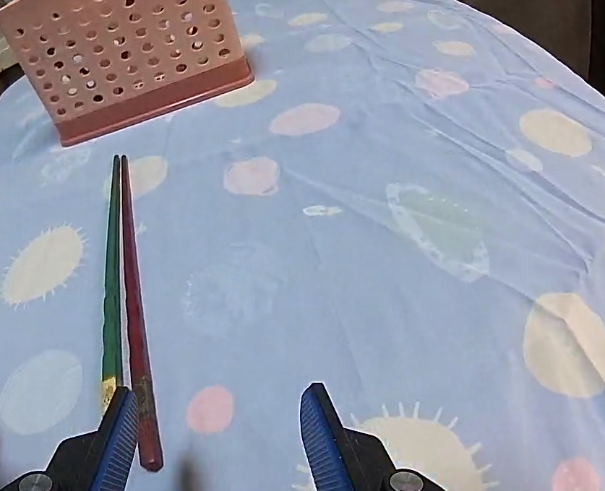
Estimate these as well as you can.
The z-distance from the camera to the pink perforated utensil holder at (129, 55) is 12.7 in.
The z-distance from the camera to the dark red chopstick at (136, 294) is 8.1 in.
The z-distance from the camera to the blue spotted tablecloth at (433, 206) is 8.6 in.
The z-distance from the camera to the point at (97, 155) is 12.8 in.
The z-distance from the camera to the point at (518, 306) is 6.6 in.
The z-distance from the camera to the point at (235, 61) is 14.0 in.
